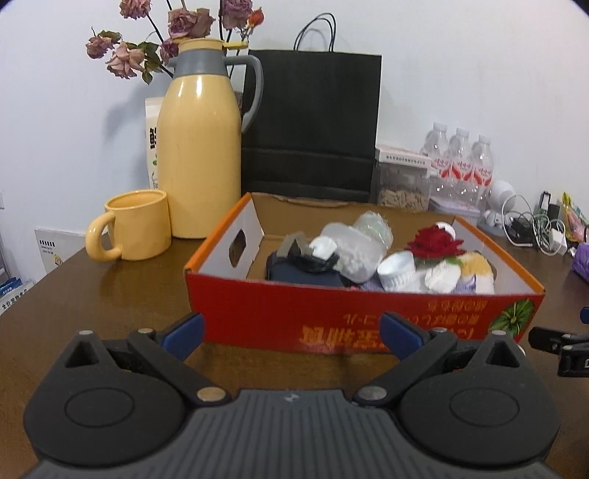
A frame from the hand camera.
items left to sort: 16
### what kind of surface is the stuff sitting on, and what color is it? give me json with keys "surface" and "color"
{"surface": "table", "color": "dark brown"}

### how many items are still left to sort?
16 items

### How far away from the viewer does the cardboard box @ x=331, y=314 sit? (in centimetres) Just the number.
19.2

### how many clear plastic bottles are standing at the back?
three bottles

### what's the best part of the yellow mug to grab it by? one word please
handle

